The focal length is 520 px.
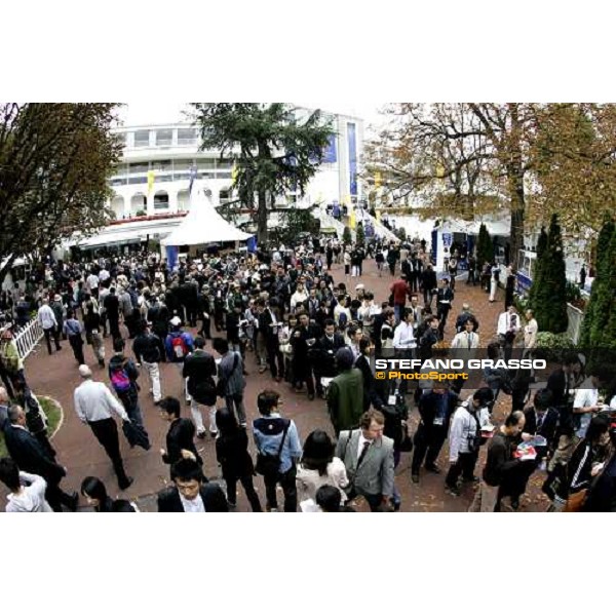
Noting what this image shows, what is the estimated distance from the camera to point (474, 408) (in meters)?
4.88

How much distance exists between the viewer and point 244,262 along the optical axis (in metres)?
13.9

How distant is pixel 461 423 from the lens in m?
4.91

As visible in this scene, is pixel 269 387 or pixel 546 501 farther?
pixel 269 387

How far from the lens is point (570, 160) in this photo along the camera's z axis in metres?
9.09

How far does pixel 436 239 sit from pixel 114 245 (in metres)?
10.2

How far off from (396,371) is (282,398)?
1838 millimetres

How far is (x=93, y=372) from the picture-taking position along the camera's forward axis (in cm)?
655

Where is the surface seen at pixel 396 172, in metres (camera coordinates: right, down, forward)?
(2.80, -4.25, 16.52)

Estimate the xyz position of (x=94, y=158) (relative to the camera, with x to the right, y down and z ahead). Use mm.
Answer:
(-4125, -2892, 10148)

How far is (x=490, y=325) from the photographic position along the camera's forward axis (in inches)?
309

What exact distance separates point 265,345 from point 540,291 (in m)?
5.18

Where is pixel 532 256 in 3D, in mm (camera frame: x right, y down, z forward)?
(5384, -1244, 12578)

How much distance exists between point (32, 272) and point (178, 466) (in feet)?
45.2

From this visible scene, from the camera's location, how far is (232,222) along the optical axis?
18078mm

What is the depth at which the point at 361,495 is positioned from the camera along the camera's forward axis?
15.1ft

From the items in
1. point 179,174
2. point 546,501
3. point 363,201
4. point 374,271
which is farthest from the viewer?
point 363,201

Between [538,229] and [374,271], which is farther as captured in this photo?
[374,271]

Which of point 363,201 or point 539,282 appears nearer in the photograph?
point 539,282

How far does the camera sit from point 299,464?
4551 millimetres

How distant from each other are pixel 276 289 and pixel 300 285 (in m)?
0.87

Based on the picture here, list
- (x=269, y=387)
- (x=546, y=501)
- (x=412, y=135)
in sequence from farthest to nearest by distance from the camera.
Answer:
(x=412, y=135) > (x=269, y=387) > (x=546, y=501)

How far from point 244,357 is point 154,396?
1.86 metres
